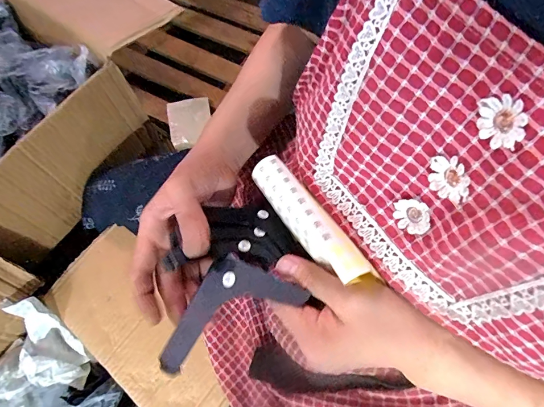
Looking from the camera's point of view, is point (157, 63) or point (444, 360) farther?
point (157, 63)

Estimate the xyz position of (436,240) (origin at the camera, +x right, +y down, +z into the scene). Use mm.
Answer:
(102, 23, 217)

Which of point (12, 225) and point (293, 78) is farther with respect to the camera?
point (12, 225)

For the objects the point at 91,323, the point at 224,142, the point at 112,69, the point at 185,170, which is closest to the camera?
the point at 185,170

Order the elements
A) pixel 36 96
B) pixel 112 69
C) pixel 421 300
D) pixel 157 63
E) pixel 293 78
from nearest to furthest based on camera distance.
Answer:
pixel 421 300
pixel 293 78
pixel 112 69
pixel 36 96
pixel 157 63

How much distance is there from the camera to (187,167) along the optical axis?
11.99 inches

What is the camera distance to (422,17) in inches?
7.56

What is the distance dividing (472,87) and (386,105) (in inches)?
1.84

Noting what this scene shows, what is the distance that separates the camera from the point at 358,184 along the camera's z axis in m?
0.256

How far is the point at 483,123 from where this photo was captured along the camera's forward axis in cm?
18.1

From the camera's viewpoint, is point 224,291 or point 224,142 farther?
point 224,142

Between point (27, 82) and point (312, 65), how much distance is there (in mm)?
619

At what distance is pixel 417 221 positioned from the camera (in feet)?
0.744

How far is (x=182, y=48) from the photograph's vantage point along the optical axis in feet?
3.881

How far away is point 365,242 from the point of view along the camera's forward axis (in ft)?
0.821

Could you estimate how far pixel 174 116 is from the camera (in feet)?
3.507

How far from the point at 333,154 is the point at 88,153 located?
51.8 cm

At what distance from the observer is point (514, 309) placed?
0.191 metres

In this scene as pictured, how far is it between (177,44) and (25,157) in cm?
78.8

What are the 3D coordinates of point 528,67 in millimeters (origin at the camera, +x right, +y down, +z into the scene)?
(117, -62, 160)

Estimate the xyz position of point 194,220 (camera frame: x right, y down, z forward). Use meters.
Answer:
(-0.061, 0.014, 0.280)

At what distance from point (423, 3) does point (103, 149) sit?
1.944 ft
